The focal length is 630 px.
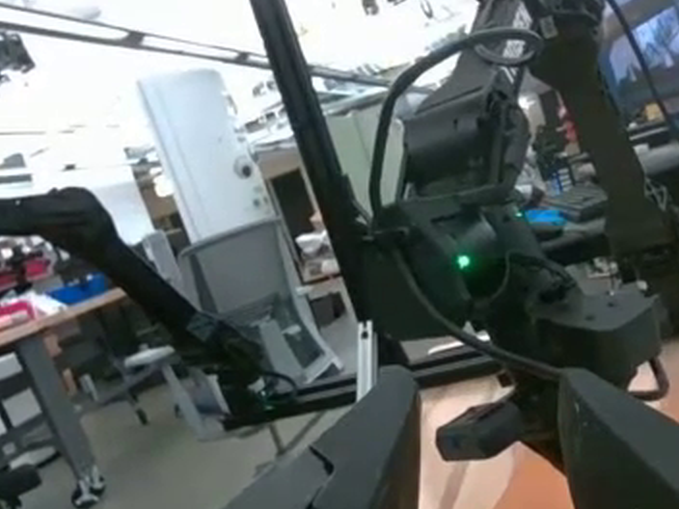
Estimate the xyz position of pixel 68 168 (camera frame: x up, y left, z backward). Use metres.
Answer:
(0.623, 1.961, -4.948)

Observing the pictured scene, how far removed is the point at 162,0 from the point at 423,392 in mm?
4191

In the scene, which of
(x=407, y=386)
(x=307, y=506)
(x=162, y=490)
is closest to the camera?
(x=307, y=506)

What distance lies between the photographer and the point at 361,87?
16.605ft

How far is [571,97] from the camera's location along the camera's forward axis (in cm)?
60.9

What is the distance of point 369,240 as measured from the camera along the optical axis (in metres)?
0.343

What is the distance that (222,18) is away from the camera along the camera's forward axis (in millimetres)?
4564

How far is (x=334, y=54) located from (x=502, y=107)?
192.05 inches

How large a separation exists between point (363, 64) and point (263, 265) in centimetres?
289.1

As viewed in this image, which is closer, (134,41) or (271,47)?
(271,47)

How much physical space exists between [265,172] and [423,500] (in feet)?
14.357

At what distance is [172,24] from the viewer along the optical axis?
446.6cm

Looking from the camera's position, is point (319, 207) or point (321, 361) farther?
point (321, 361)

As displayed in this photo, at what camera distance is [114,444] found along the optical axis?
4217mm

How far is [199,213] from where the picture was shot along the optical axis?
4.148m

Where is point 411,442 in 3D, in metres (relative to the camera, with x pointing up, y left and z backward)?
(-0.026, -0.010, -0.085)

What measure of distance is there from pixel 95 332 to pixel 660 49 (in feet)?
12.028

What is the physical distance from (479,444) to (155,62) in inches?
186.41

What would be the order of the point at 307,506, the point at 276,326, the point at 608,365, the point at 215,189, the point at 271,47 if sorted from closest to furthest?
the point at 307,506, the point at 608,365, the point at 271,47, the point at 276,326, the point at 215,189

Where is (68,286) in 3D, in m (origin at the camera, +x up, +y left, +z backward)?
(-0.197, 1.591, -3.979)

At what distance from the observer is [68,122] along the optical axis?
15.781 feet

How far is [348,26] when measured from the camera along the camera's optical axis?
4.942 m
